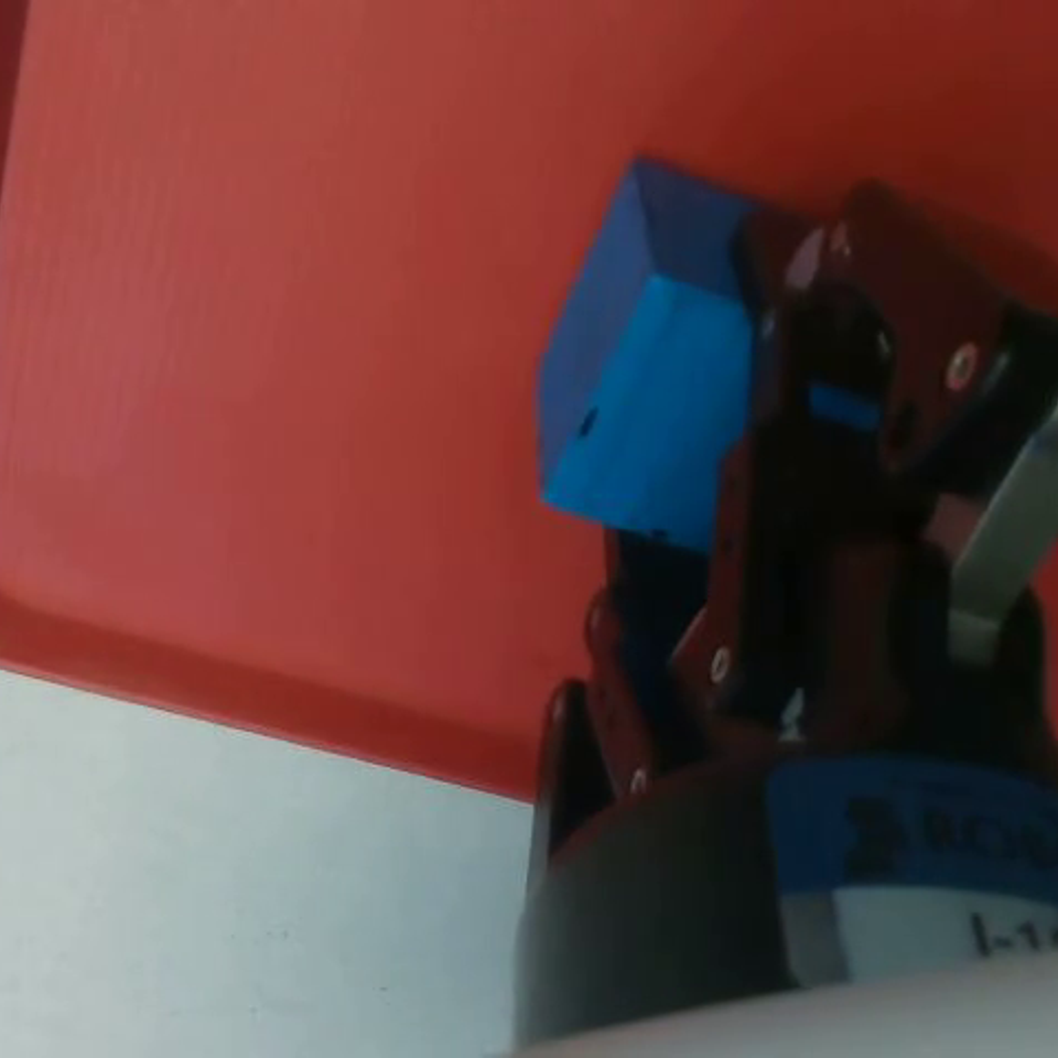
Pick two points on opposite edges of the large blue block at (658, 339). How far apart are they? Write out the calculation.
Actual size ≈ 6.7 cm
Edge pixels: (606, 525), (703, 183)
Size in pixels = √((703 - 606)² + (525 - 183)²) = 355 px
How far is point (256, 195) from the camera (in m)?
0.261
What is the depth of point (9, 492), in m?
0.305
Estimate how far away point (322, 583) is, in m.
0.324
